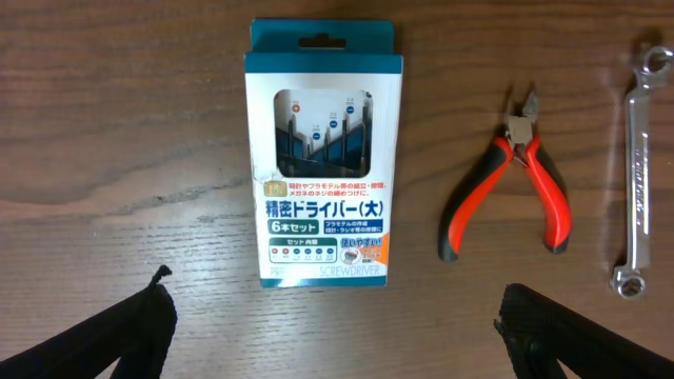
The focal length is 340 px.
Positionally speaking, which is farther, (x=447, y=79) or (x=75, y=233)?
(x=75, y=233)

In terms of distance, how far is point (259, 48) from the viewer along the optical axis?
17.7cm

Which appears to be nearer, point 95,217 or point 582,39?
point 582,39

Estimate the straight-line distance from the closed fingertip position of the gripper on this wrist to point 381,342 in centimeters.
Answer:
17.4

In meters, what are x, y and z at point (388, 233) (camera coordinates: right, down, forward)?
(0.031, 0.026, 0.193)

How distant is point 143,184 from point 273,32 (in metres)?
0.115

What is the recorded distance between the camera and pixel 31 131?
18.7 cm

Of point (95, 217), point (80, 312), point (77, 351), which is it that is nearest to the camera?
point (77, 351)

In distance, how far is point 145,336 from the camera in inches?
3.29

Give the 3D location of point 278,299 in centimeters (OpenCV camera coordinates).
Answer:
(-3.7, 7.5, 23.0)

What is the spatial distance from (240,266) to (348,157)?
0.102 m

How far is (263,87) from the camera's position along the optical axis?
164 millimetres

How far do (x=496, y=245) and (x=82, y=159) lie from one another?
25.8 cm

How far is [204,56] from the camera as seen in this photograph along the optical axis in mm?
179

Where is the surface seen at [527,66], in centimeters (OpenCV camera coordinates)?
(10.7, -6.7, 18.8)

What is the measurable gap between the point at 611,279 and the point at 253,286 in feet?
0.810

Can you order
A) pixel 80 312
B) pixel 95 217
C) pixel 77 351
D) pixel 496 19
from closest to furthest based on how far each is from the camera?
1. pixel 77 351
2. pixel 496 19
3. pixel 95 217
4. pixel 80 312

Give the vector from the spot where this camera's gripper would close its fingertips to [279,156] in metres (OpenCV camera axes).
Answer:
(-0.028, -0.051, 0.082)

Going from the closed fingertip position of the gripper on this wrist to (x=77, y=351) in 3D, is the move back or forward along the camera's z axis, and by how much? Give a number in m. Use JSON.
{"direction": "back", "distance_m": 0.032}

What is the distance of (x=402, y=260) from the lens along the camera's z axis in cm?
22.5

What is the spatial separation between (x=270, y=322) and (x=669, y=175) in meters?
0.275

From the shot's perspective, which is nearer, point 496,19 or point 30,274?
point 496,19

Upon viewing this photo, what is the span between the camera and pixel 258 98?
0.166 metres

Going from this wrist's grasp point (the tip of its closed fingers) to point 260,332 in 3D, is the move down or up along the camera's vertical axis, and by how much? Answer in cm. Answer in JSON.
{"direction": "down", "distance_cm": 6.6}

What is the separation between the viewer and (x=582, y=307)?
0.244 meters

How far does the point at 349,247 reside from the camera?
0.636ft

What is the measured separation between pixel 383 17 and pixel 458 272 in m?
0.165
